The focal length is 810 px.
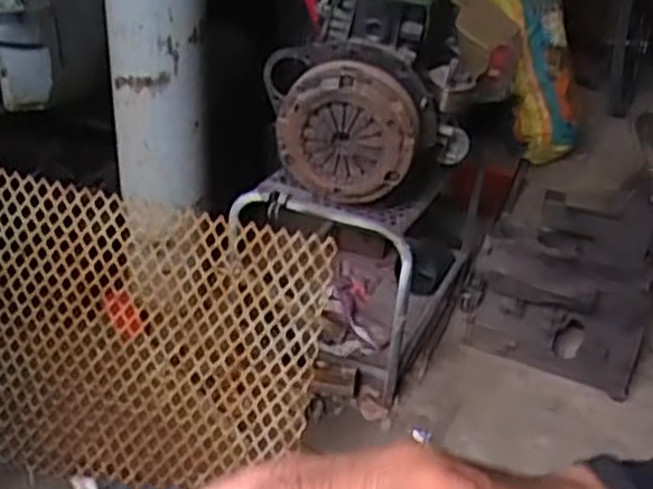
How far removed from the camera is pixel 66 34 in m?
2.169

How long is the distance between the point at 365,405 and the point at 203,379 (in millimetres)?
486

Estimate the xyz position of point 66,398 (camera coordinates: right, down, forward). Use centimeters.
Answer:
(-54.6, 32.5, 172.3)

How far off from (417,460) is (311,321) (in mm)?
1379

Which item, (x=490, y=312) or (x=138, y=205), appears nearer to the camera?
(x=138, y=205)

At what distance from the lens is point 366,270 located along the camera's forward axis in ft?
8.088

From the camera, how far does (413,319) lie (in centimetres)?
224.6

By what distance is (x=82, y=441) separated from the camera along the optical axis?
1721 millimetres

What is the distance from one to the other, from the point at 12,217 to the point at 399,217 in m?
0.827

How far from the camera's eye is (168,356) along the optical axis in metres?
1.670

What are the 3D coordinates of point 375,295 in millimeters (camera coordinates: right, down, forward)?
(142, 148, 2330)

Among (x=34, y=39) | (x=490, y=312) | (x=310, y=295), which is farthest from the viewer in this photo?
(x=490, y=312)

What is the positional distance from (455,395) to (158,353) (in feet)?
2.613

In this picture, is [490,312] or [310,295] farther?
[490,312]

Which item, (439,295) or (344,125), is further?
(439,295)

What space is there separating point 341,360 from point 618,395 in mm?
746

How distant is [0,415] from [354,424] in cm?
79.6

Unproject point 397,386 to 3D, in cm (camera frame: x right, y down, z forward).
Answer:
(17.5, 35.2, 200.6)

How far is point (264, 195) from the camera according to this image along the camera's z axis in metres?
1.907

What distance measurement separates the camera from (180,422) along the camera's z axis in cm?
167.7

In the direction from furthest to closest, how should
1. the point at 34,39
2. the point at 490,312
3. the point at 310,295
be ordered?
1. the point at 490,312
2. the point at 34,39
3. the point at 310,295

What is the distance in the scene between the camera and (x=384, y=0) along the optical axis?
169.9 centimetres

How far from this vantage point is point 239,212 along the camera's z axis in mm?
1933
